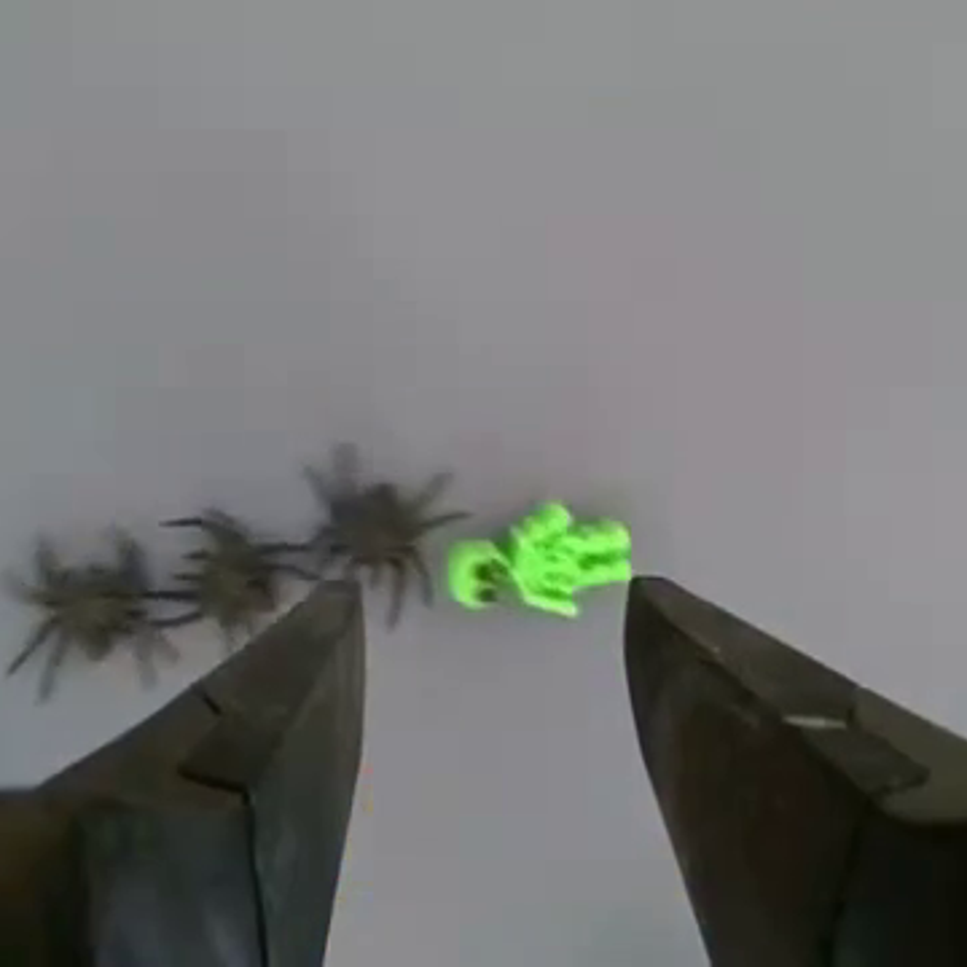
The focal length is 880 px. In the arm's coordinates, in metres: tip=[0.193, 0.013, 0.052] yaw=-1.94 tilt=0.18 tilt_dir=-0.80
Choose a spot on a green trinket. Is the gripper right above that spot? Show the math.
Green trinket: pixel (543, 562)
Spot straight below the gripper: (445, 518)
Error right in the picture ≈ 0.018 m
Error up in the picture ≈ -0.008 m
Picture right, in the arm's axes = (cos(yaw), sin(yaw)) = (cos(-1.94), sin(-1.94)) = (-0.361, -0.933)
Picture up, in the arm's axes = (-sin(yaw), cos(yaw)) = (0.933, -0.361)
Move = error right × picture right + error up × picture up = 0.018 × (-0.361, -0.933) + (-0.008) × (0.933, -0.361) = (-0.014, -0.014) m
New position = tip + move = (0.193, 0.013) + (-0.014, -0.014) = (0.179, -0.001) m
Distance to move = √((-0.014)² + (-0.014)²) = 0.01980 m
Lined up (within 0.02 m)? 0.01980 < 0.02, so yes
